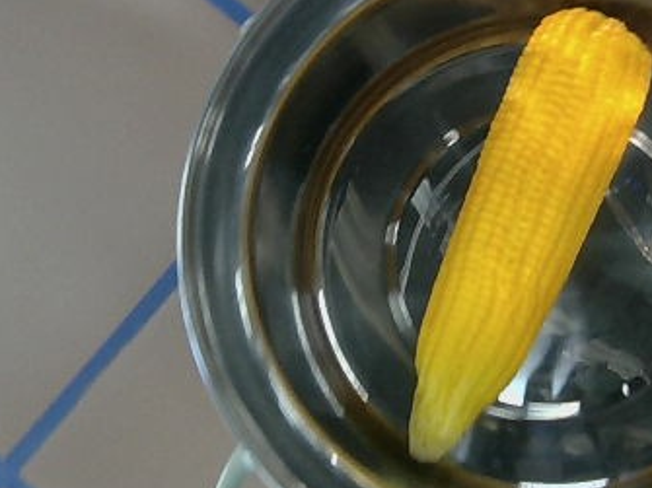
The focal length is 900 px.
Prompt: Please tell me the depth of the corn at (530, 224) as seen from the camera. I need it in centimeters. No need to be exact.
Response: 32 cm.

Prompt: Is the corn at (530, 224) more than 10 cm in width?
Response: No.

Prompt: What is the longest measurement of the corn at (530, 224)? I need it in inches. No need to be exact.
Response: 7 in.

